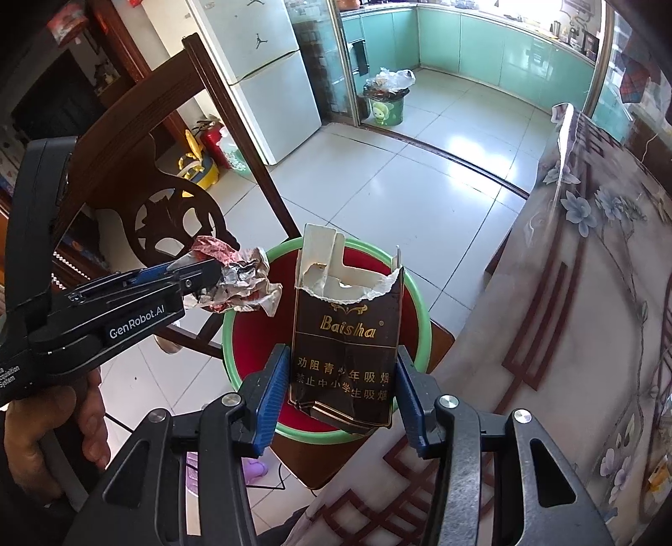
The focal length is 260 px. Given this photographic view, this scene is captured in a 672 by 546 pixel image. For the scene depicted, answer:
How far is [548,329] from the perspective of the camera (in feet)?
0.52

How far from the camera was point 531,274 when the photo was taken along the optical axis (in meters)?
0.18

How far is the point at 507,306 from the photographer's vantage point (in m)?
0.18

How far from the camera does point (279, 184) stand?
1.36m

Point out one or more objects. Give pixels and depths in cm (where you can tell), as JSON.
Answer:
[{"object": "floral cover", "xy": [588, 294]}, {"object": "wrapper", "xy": [240, 282], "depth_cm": 19.0}]

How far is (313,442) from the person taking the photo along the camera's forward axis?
0.730ft

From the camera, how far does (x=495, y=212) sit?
1.03 m

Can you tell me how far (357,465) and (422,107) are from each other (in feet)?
6.68

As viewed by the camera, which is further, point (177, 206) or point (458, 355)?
point (177, 206)

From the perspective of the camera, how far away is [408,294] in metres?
0.27

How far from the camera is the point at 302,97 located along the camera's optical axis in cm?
123.9

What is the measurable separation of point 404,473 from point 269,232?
121.7cm

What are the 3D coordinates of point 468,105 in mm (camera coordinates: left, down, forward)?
(-1005, -1367, 1445)

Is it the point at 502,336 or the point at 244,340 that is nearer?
the point at 502,336

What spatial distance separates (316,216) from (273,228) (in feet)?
0.73

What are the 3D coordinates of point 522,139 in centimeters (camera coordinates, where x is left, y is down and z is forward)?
(-126.5, -98.8, 121.9)

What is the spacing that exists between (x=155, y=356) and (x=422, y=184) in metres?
1.64

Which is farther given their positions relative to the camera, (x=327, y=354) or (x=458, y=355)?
(x=458, y=355)
